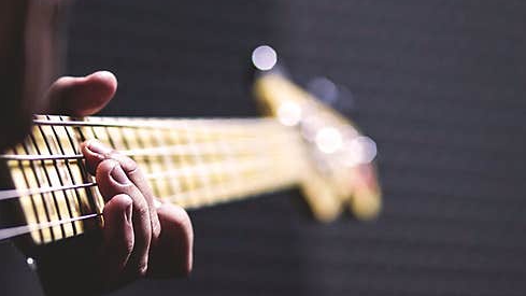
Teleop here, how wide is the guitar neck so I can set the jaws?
6.6 centimetres
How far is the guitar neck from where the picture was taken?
115.3 centimetres
